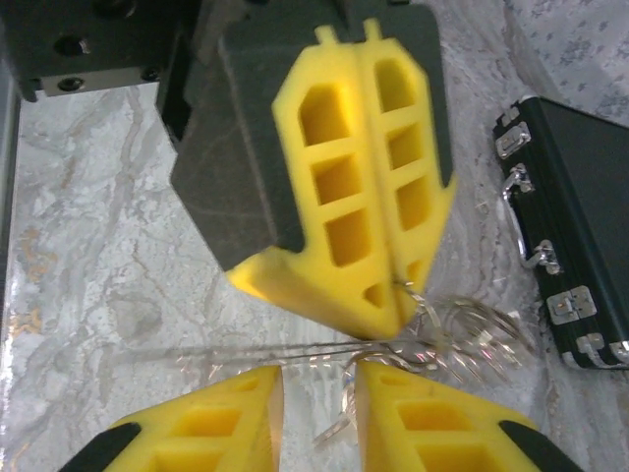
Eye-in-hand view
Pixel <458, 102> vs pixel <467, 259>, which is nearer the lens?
pixel <467, 259>
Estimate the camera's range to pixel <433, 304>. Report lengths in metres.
0.340
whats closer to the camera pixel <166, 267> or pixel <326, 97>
pixel <326, 97>
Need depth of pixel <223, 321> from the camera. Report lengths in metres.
0.270
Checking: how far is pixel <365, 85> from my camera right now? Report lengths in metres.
0.072
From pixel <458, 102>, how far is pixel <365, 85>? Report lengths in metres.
0.478
